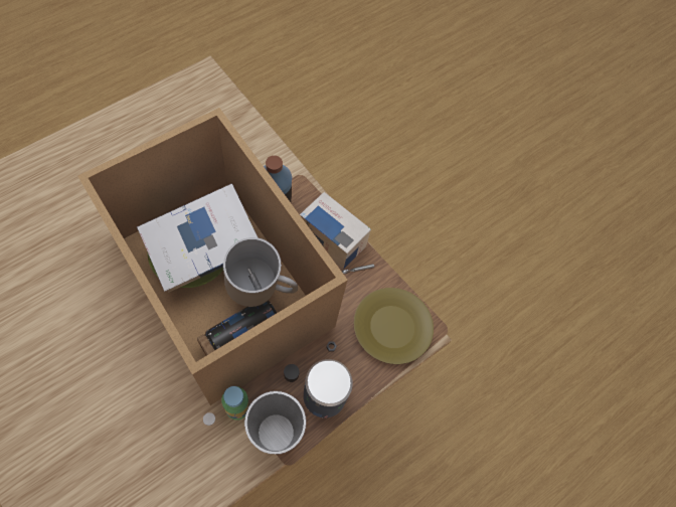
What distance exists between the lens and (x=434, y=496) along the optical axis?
1.625m

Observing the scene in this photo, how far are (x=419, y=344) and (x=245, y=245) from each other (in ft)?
1.178

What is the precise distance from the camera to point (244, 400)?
35.55 inches

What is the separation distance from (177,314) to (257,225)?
0.231 meters

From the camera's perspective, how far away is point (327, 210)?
42.05 inches

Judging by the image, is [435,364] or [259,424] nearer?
[259,424]

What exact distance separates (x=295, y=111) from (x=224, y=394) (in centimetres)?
149.5

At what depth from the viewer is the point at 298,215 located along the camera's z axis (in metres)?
0.890

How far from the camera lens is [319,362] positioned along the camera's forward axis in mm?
905

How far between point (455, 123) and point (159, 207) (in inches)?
56.58

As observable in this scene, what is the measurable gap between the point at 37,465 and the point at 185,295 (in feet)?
1.204

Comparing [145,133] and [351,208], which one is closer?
[145,133]

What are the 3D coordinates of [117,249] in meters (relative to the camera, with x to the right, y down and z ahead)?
(-0.424, -0.007, 1.075)

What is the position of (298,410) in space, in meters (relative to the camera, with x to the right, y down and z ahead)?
(-0.062, 0.244, 0.888)

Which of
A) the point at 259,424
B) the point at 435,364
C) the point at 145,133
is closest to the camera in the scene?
the point at 259,424

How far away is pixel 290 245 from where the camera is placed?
3.220 feet

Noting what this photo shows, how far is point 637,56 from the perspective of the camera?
243.4 centimetres

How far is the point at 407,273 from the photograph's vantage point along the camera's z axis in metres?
1.918

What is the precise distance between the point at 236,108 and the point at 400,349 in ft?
2.066

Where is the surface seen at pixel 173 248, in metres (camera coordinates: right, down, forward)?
(-0.287, -0.008, 0.982)

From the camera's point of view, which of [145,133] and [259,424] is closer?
[259,424]

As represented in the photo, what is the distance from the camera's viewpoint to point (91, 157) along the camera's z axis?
1159 millimetres

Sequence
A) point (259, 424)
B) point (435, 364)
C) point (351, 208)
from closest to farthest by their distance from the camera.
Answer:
point (259, 424) < point (435, 364) < point (351, 208)
